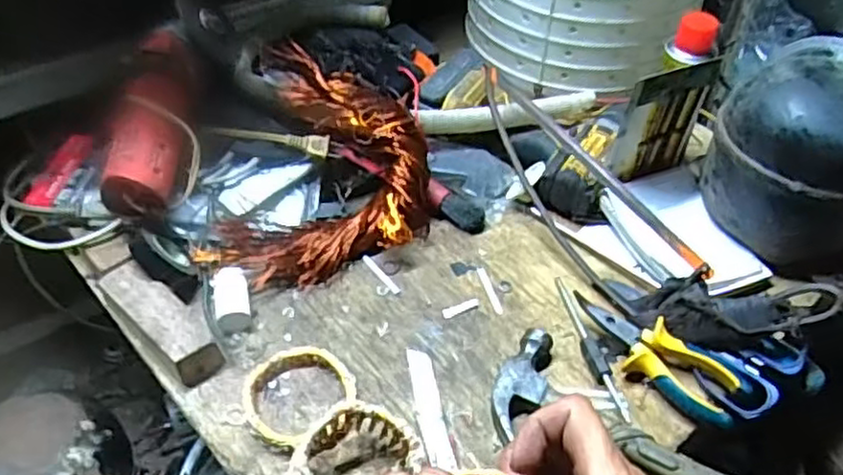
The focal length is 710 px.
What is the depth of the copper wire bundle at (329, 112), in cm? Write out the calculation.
Opposite edges: (338, 72), (257, 291)
Real size parallel to the image plane ~ 22.1 cm
Size in the image = sqrt((338 - 257)**2 + (291 - 72)**2) = 233 px
Depth = focal length * real size / size in the image = 710 * 22.1 / 233 = 67.3 cm
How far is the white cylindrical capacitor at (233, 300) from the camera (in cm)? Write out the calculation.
Opposite edges: (226, 267), (235, 333)
Real size parallel to the image plane ~ 5.9 cm
Size in the image = sqrt((235 - 226)**2 + (333 - 267)**2) = 67 px
Depth = focal length * real size / size in the image = 710 * 5.9 / 67 = 62.5 cm
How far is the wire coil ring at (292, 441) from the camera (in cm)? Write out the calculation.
Opposite edges: (250, 427), (337, 357)
Real size parallel to the image plane ~ 9.0 cm
Size in the image = sqrt((337 - 250)**2 + (427 - 357)**2) = 112 px
Depth = focal length * real size / size in the image = 710 * 9.0 / 112 = 57.1 cm
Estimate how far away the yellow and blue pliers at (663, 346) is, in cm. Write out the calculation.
Opposite edges: (574, 293), (743, 388)
Real size parallel to the image plane ~ 16.4 cm
Size in the image = sqrt((743 - 574)**2 + (388 - 293)**2) = 194 px
Depth = focal length * real size / size in the image = 710 * 16.4 / 194 = 60.0 cm
